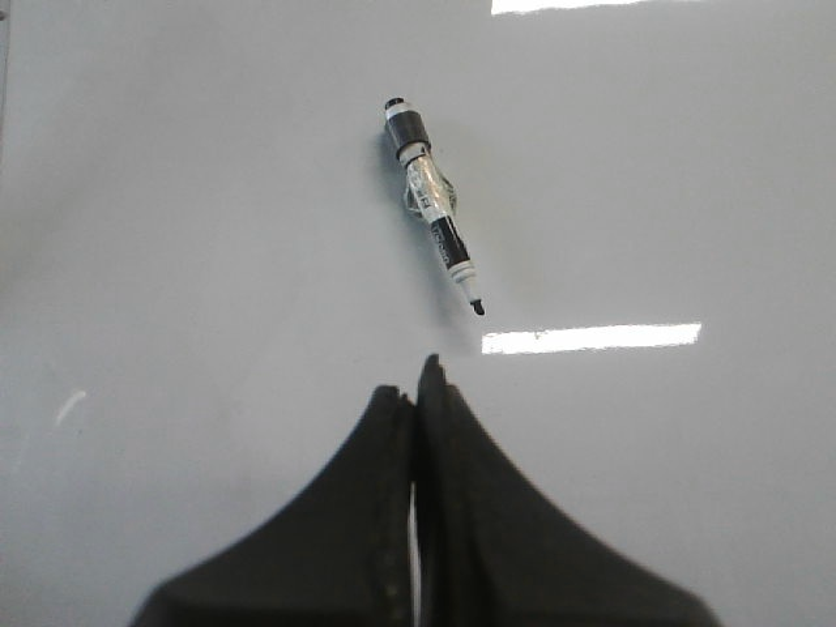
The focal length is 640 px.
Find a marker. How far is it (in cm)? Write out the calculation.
Position in the image: (431, 195)
Edges: (387, 103), (483, 314)
Apparent size = sqrt((483 - 387)**2 + (314 - 103)**2) = 232 px
Real size ~ 13.6 cm
Depth = focal length * real size / apparent size = 640 * 13.6 / 232 = 37.5 cm
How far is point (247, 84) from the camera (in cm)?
40.2
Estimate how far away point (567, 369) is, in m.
0.364
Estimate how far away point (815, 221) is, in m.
0.374
